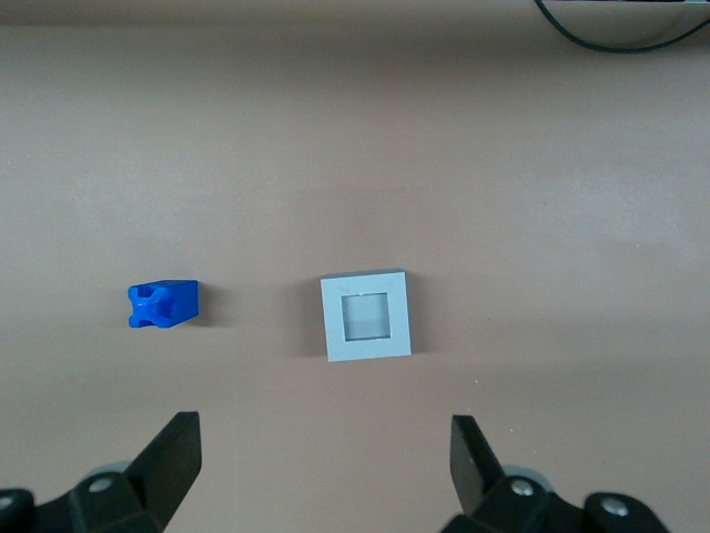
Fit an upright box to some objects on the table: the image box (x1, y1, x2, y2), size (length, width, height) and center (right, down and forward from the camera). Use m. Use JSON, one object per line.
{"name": "blue plastic block", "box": [128, 280, 199, 328], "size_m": [0.051, 0.048, 0.094], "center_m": [-0.217, 0.039, 0.494]}

